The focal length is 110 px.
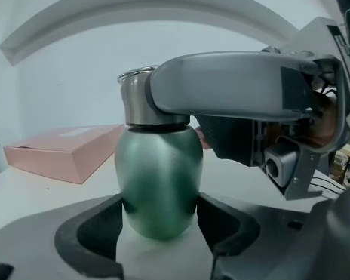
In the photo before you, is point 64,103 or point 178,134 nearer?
point 178,134

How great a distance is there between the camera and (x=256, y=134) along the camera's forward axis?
0.10 m

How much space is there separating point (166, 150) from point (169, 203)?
3.6 cm

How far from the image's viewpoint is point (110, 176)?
0.559 ft

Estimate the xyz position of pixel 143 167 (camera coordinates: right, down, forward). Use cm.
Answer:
(-1.7, 1.5, 6.1)

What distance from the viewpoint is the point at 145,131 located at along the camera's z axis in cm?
6.4

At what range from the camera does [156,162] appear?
0.198ft

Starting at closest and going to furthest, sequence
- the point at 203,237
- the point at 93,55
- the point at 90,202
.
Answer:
the point at 90,202, the point at 203,237, the point at 93,55

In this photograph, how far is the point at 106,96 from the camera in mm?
474

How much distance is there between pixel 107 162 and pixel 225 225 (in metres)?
0.24

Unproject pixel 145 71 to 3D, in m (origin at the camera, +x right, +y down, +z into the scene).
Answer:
(-0.015, -0.037, 0.055)

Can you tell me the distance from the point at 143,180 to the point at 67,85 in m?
0.73

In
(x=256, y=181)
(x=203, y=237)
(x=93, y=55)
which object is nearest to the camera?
(x=203, y=237)

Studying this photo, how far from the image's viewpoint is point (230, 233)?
5.0 cm

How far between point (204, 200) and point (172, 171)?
0.121 ft

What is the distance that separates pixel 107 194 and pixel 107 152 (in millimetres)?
128

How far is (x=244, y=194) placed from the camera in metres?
0.14

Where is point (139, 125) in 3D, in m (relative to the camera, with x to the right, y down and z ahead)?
(-0.020, -0.008, 0.063)

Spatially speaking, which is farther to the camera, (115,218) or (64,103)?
(64,103)

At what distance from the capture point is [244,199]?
0.13m

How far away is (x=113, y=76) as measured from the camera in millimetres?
454

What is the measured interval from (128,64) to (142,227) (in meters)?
0.60

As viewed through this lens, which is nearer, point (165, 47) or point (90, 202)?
point (90, 202)
